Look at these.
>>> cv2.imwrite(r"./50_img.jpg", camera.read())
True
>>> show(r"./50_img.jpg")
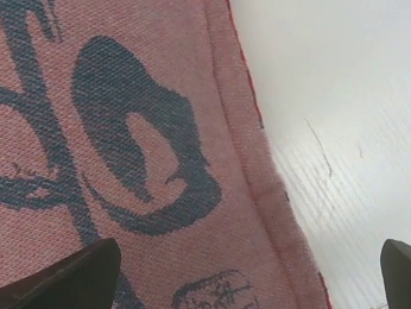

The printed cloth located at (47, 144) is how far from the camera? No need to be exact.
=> 23 centimeters
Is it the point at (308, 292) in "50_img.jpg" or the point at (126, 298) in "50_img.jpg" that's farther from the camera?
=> The point at (308, 292) in "50_img.jpg"
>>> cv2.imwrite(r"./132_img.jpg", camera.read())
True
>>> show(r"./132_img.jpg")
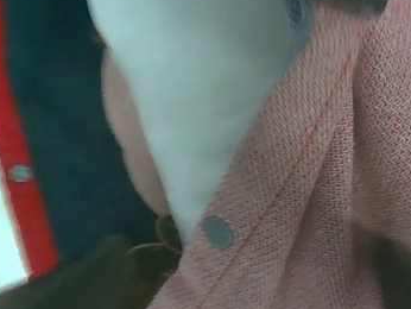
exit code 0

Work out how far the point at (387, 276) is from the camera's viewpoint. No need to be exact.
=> 13 centimeters
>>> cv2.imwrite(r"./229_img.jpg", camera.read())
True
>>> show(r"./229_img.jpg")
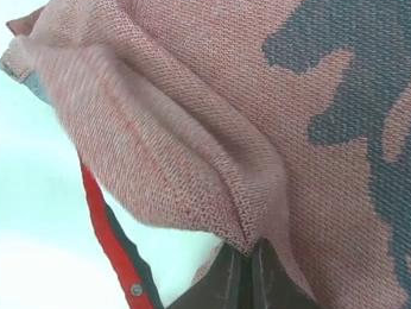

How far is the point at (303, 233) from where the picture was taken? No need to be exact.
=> 16 centimeters
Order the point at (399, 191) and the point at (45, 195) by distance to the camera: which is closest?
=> The point at (399, 191)
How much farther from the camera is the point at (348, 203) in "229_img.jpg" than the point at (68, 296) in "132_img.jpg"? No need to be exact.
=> 5 centimeters
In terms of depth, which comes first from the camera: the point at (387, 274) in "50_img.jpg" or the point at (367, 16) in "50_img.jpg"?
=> The point at (387, 274) in "50_img.jpg"
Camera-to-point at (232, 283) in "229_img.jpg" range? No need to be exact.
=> 10 centimeters
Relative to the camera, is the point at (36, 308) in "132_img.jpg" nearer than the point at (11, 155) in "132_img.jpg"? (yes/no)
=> Yes
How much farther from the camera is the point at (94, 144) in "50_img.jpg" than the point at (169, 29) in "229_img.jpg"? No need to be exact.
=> 5 centimeters
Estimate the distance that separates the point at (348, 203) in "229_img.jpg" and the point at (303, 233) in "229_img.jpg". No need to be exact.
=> 2 centimeters
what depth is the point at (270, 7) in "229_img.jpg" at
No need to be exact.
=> 17 centimeters
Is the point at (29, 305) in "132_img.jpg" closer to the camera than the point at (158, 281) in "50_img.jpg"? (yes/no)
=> Yes
